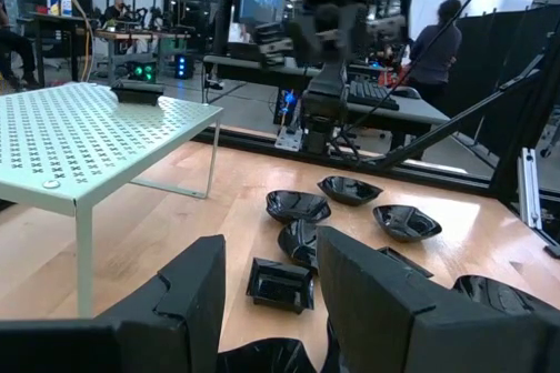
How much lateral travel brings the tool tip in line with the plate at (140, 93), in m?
left 0.124

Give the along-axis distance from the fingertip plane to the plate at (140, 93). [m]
0.344

